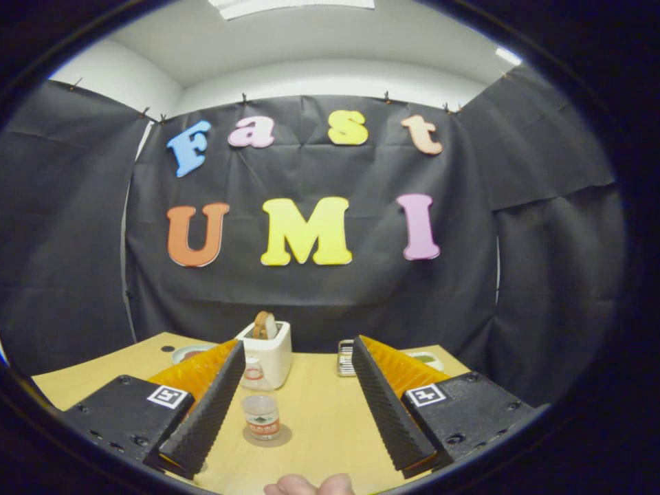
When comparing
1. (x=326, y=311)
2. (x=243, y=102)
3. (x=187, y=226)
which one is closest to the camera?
(x=326, y=311)

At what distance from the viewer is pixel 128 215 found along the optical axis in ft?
2.841

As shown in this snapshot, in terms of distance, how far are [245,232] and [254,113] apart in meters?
0.807

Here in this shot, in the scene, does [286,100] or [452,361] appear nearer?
[452,361]

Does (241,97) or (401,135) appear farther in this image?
(241,97)

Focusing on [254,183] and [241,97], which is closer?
[254,183]

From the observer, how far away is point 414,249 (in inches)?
32.47

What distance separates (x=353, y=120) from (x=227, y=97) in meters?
0.931

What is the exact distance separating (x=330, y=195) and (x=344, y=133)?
397mm

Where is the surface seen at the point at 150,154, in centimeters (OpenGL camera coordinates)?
(-107.5, 69.7, -95.3)

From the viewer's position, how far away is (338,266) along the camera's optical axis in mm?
823

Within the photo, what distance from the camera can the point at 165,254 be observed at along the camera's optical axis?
2.858 feet

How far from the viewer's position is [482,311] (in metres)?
0.798

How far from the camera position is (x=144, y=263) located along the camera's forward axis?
0.846m

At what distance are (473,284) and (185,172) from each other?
1519 millimetres

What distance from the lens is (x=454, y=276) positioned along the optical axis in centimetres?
81.9

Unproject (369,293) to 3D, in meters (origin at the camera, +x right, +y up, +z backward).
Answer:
(0.146, -0.187, -0.794)

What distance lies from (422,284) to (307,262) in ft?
1.487

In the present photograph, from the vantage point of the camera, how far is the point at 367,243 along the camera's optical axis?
0.836m

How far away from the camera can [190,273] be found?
2.773ft

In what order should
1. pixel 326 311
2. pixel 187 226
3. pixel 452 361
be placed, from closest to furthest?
pixel 452 361 → pixel 326 311 → pixel 187 226

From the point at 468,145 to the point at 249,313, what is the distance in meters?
1.408

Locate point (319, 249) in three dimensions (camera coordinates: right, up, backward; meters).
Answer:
(-0.039, -0.007, -0.835)
